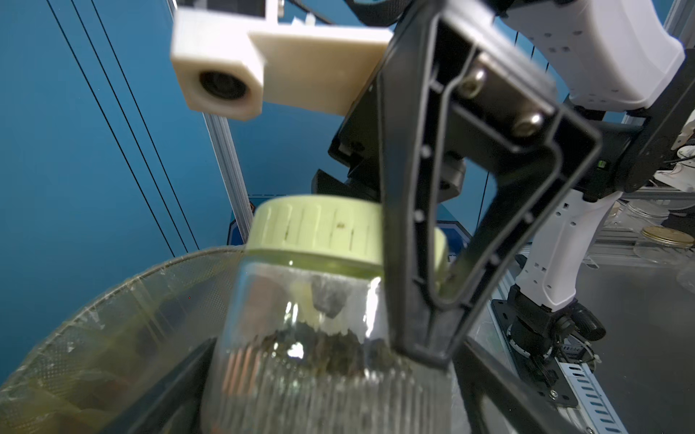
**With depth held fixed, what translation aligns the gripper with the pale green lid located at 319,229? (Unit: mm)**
I'd say 6 mm left and 54 mm up.

